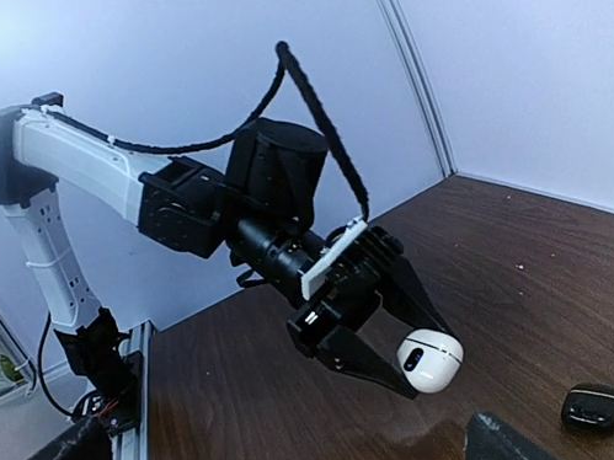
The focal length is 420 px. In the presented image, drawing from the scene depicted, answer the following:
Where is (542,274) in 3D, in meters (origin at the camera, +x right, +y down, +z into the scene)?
(0.295, 0.057, 0.465)

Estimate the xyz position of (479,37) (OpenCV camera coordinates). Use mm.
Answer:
(299, -326, 622)

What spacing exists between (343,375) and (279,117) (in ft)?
1.638

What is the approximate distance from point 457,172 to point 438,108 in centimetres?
15.3

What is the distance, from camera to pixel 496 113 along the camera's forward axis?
2.232 ft

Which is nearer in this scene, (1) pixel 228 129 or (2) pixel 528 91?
(2) pixel 528 91

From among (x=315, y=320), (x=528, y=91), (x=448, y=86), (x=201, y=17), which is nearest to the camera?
(x=315, y=320)

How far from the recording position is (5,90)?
0.581 meters

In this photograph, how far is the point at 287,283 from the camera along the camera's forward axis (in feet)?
1.054

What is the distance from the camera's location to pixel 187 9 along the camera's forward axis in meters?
0.662

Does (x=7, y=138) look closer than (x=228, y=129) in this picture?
Yes

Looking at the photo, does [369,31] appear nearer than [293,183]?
No

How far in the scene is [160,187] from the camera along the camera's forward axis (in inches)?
12.92

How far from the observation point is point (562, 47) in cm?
47.5

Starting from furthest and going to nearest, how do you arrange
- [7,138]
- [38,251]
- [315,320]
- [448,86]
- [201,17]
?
1. [448,86]
2. [201,17]
3. [38,251]
4. [7,138]
5. [315,320]

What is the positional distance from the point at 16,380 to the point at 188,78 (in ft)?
2.460

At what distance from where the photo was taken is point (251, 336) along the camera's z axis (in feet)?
1.999

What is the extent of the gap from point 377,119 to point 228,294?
469 millimetres

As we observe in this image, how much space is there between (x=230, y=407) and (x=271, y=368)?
7.6 cm

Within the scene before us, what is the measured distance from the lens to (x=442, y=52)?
731mm

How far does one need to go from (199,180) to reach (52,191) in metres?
0.249

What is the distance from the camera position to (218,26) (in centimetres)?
69.0

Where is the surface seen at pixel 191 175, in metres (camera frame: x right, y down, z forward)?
(-0.101, -0.048, 0.353)
